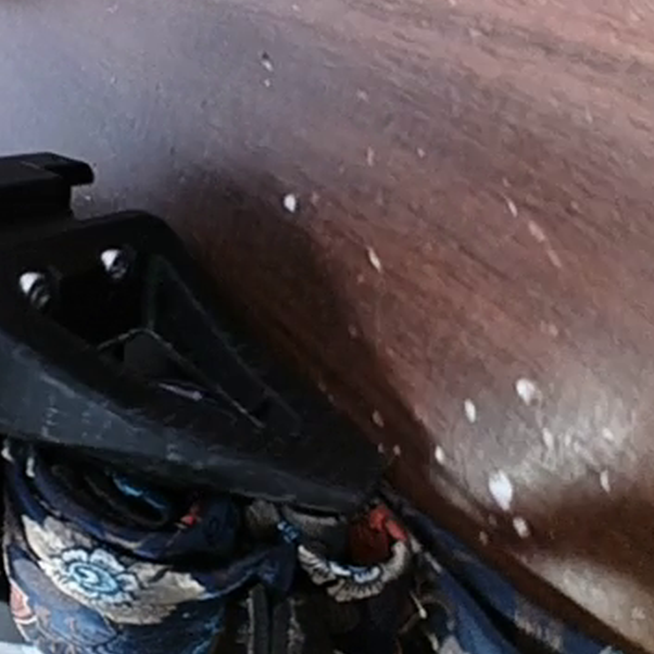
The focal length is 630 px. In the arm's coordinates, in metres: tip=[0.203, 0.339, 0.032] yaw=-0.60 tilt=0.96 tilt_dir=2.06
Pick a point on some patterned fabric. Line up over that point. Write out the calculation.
Patterned fabric: at (126, 571)
Going straight down, the gripper lands at: (271, 612)
Gap right in the image ≈ -0.006 m
Gap up in the image ≈ 0.012 m
Image right, in the arm's axes = (cos(yaw), sin(yaw)) = (cos(-0.60), sin(-0.60)) = (0.825, -0.565)
Image up, in the arm's axes = (-sin(yaw), cos(yaw)) = (0.565, 0.825)
Move = gap right × image right + gap up × image up = -0.006 × (0.825, -0.565) + 0.012 × (0.565, 0.825) = (0.002, 0.013) m
New position = tip + move = (0.203, 0.339) + (0.002, 0.013) = (0.205, 0.352) m
Distance to move = √(0.002² + 0.013²) = 0.013 m
Lined up already (within 0.02 m)? 0.013 < 0.02, so yes
